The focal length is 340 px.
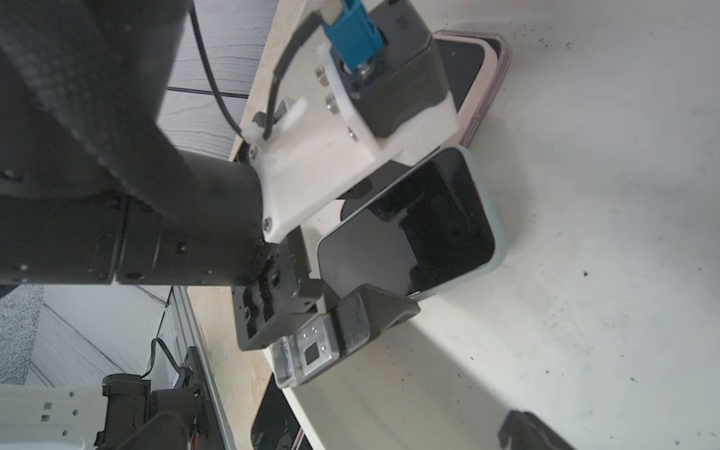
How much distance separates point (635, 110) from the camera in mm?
167

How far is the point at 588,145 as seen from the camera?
180mm

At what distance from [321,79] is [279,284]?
7.9 centimetres

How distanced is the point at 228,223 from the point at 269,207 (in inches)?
0.67

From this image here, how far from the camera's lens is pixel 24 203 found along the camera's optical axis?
0.09 metres

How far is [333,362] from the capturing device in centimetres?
15.1

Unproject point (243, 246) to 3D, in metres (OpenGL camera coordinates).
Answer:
(-0.049, -0.009, -0.140)

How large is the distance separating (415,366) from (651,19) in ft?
0.71

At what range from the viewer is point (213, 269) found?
0.14 m

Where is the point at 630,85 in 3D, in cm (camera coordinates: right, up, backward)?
(13.0, 6.3, -17.1)

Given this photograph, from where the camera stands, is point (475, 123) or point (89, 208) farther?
point (475, 123)

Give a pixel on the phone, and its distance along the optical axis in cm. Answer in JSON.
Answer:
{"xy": [422, 228], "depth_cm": 21.9}

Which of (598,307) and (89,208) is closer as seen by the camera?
(89,208)

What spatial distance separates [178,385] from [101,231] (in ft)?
1.62

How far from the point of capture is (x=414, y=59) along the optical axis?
0.351 ft

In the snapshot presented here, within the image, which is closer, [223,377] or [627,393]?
[627,393]

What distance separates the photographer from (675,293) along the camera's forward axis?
0.485ft

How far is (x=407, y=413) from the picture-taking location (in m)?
0.21
